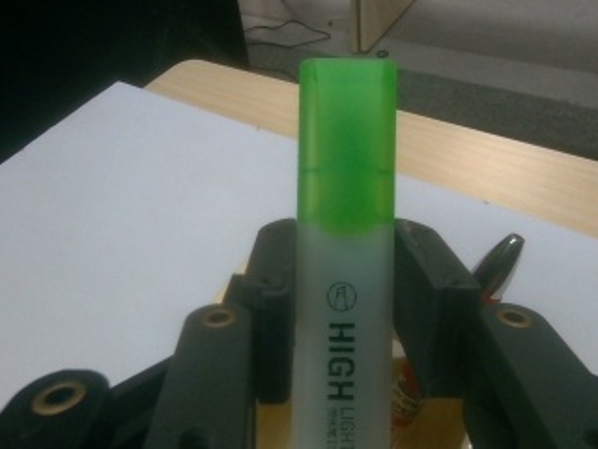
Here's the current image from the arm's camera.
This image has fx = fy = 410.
In this picture, how far from the camera is the highlighter seen at [346, 188]? (Unit: mm) Just the number.
Answer: 78
Find the distance between the surface at [569, 83] and the camera. (Unit: mm) Just the number.
Answer: 1424
If I'm looking through this camera, how far away is the surface at [479, 369]? (Unit: mm) Just the number.
Answer: 64
How much distance separates the camera from the surface at [503, 88]? (Unit: mm) Just the number.
Answer: 1452
How far are the highlighter seen at [346, 188] and the surface at [479, 369] from each other? (Unit: mm) Just the number.
Answer: 39
Can you tell how far the surface at [339, 55] is from the camera? (Unit: mm) Just the number.
Answer: 1732
distance camera the surface at [331, 133]
(Unit: mm) Just the number.
Answer: 78
Estimate the distance that separates the surface at [114, 365] and the surface at [79, 315]. (Unit: mm) Just the number.
Answer: 49
